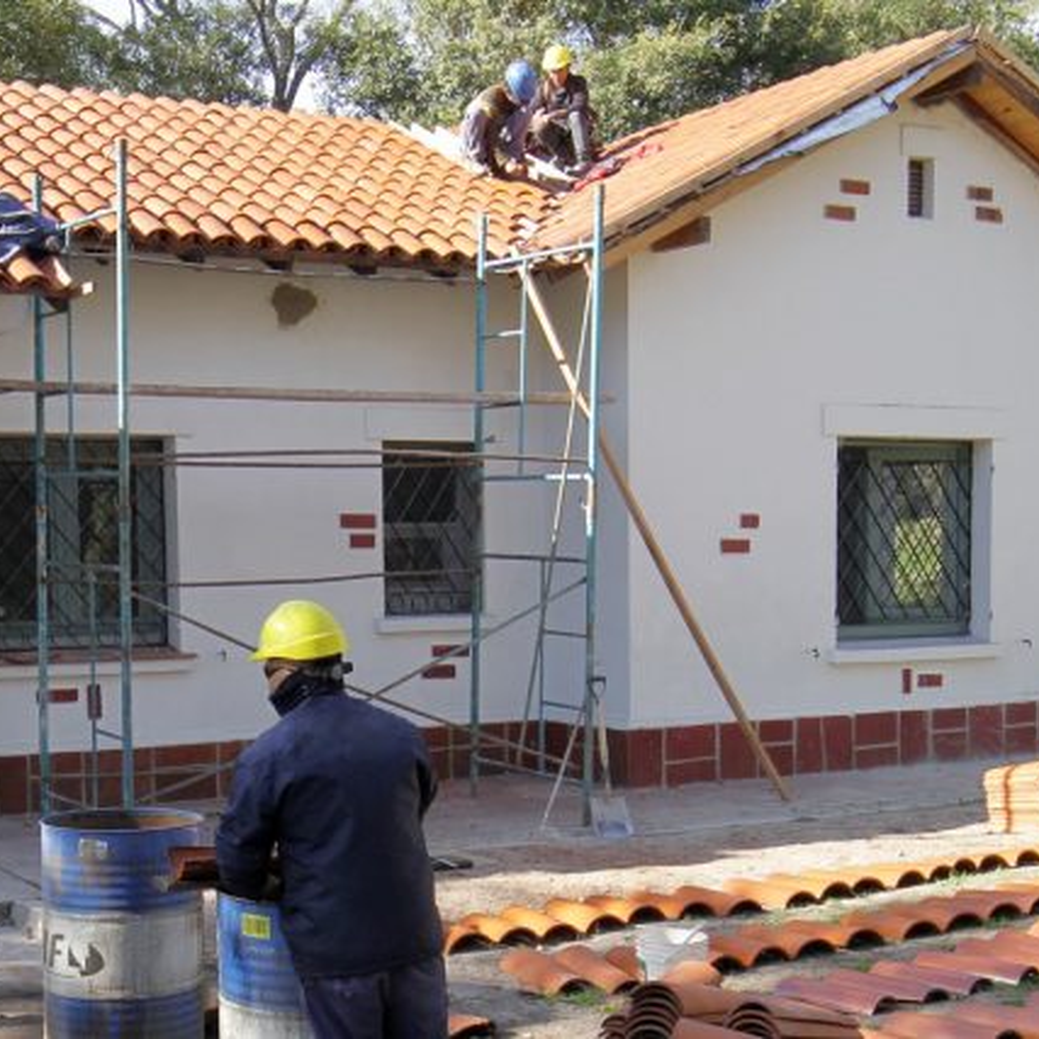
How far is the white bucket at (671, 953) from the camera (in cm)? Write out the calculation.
Edge pixels: (635, 952), (710, 952)
Actual span ≈ 26.4 cm
Apparent span = 710 - 635 = 75 px
Focal length ≈ 1680 px
Distance = focal length * actual span / apparent span = 1680 * 26.4 / 75 = 591.4 cm
